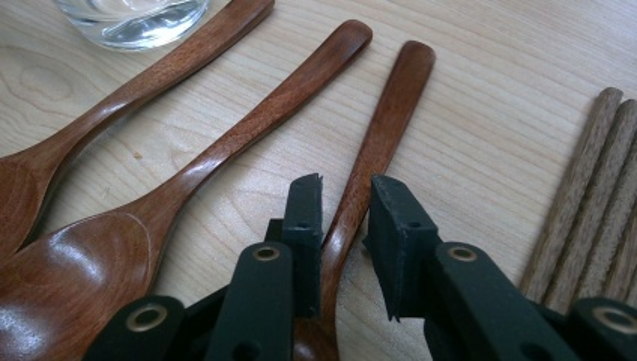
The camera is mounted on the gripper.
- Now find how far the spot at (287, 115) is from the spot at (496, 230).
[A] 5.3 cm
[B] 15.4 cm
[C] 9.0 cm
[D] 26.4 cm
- [C] 9.0 cm
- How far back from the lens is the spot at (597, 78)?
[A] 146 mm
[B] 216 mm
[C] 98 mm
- [A] 146 mm
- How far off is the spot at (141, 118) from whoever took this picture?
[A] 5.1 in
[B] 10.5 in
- [A] 5.1 in
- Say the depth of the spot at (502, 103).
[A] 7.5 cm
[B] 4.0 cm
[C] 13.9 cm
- [C] 13.9 cm
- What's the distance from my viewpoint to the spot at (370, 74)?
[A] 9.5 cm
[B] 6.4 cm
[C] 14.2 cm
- [C] 14.2 cm
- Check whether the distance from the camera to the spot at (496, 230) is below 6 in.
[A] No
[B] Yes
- [B] Yes
